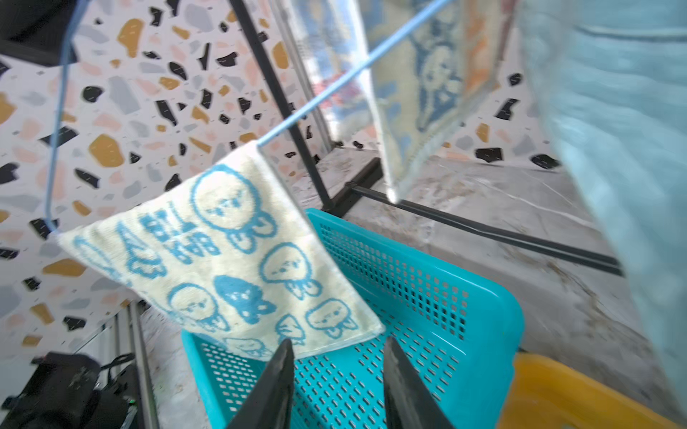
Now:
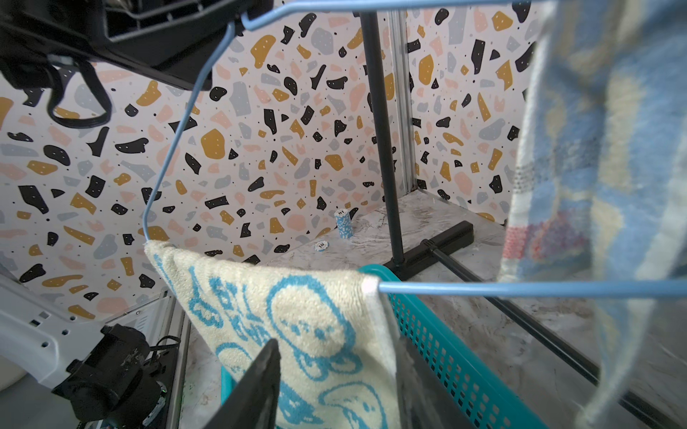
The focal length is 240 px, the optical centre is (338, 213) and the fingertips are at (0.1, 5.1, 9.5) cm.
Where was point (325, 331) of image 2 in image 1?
[237, 198]
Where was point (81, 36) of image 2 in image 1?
out of view
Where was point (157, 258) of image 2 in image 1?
[79, 239]
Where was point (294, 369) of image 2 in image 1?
[232, 254]
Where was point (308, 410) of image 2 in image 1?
[257, 294]
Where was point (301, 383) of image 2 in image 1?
[242, 265]
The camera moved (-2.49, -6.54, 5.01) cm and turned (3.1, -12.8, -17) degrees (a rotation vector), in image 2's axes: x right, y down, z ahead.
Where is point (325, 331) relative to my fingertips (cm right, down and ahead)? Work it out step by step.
Same point in image 1: (237, 198)
Lens distortion: small
Without the rotation = (237, 198) rotated by (-3.1, 12.8, 17) degrees = (301, 192)
Parallax in y = 192 - 331 = -139 px
Pixels from centre = 192 - 213 = -21 px
Depth = (focal length * move down - pixels from centre * move ahead) / parallax = (240 * (-6.54) - (-21) * 5.01) / (-139) = (-1569.6 - (-105.21)) / (-139) = -1464.39 / (-139) = 10.5 cm
Right of the camera ~ -0.6 cm
Down from the camera ~ 4.8 cm
Offset = (right, down, depth) - fingertips = (-0.6, 4.8, 10.5) - (0.1, 5.1, 9.5) = (-0.7, -0.3, 1.0) cm
Between the fingers? maybe
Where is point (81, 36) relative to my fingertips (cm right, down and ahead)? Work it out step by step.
Same point in image 1: out of view, so can't triangulate
Depth by eye ~ 12.1 cm
Right of the camera ~ -13.0 cm
Down from the camera ~ -8.3 cm
Offset = (right, down, depth) - fingertips = (-13.0, -8.3, 12.1) - (0.1, 5.1, 9.5) = (-13.1, -13.4, 2.6) cm
Between the fingers? no
